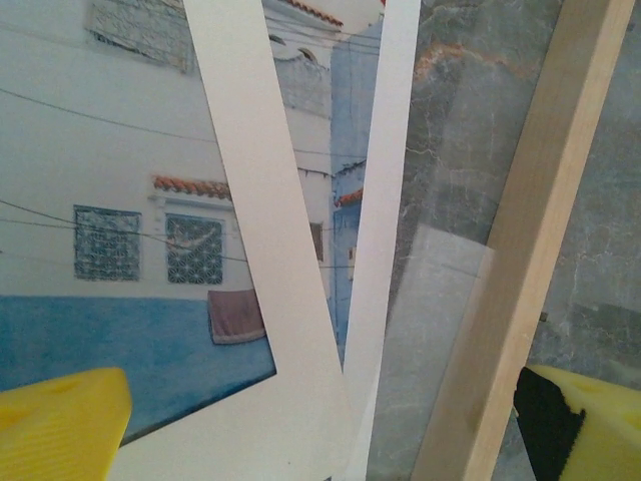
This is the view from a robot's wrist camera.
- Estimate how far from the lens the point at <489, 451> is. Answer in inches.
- 6.6 inches
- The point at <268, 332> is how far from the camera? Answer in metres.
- 0.135 metres
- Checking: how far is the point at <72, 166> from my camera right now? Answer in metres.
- 0.104 metres
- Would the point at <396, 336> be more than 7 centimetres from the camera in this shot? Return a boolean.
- true
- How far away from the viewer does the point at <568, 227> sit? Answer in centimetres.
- 22.6 centimetres
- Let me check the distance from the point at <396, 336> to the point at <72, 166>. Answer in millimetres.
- 133 millimetres
